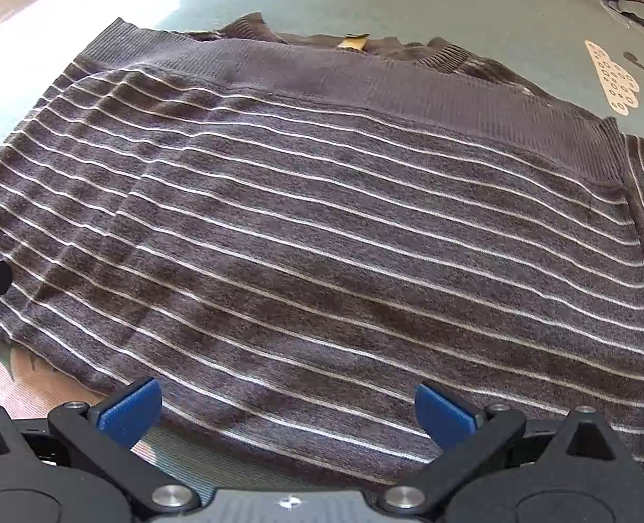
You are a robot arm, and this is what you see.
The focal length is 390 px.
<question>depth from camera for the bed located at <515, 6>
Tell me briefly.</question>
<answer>About 0.367 meters from the camera.</answer>
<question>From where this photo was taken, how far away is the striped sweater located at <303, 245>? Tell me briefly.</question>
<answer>It's 0.208 meters away.</answer>
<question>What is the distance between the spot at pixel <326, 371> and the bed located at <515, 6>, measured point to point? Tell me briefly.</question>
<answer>They're about 0.477 meters apart.</answer>
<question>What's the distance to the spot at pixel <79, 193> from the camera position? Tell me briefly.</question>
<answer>The depth is 0.230 meters.</answer>
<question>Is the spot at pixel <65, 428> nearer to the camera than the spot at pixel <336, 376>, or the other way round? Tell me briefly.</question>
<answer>The spot at pixel <65, 428> is closer to the camera.</answer>
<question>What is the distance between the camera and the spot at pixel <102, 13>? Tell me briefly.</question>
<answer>Maybe 0.372 meters.</answer>
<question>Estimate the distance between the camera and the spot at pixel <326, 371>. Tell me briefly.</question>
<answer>Close to 0.187 meters.</answer>
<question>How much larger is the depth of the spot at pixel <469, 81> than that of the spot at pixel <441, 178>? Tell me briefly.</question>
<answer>Around 0.035 meters, I think.</answer>
